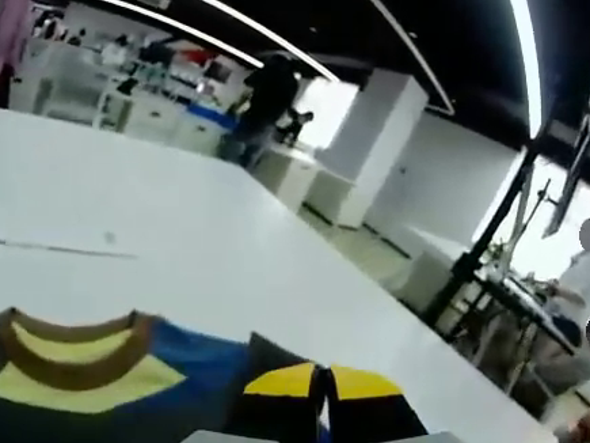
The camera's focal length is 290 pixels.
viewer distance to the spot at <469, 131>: 414 centimeters.
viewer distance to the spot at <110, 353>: 16 centimeters.
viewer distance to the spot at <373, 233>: 496 centimeters.
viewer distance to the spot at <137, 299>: 24 centimeters.
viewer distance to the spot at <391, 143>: 425 centimeters.
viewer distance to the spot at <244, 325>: 28 centimeters.
